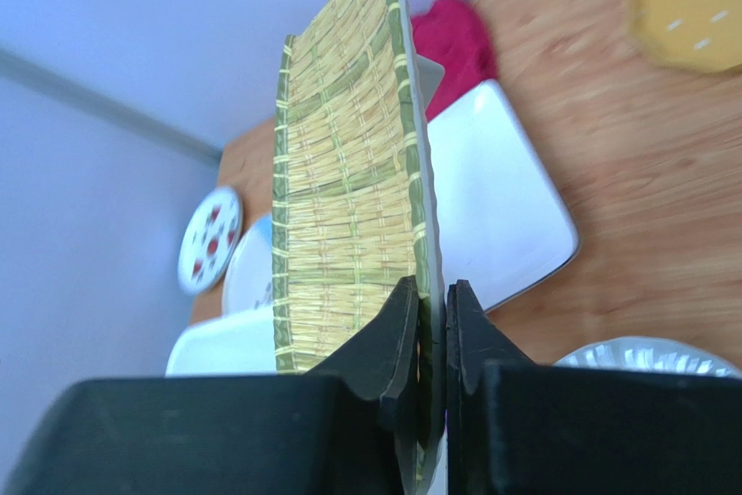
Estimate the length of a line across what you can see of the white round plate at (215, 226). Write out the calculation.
Actual size: about 21.1 cm
Edge pixels: (187, 292), (231, 188)
Size in pixels = sqrt((231 - 187)^2 + (292 - 188)^2) = 113 px
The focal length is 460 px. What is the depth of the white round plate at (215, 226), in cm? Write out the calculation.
Distance = focal length * actual size / size in pixels = 460 * 21.1 / 113 = 85.9 cm
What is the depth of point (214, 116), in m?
0.905
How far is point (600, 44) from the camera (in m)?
0.488
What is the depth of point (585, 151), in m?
0.462
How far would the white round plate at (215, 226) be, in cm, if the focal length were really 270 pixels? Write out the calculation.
Distance = focal length * actual size / size in pixels = 270 * 21.1 / 113 = 50.4 cm
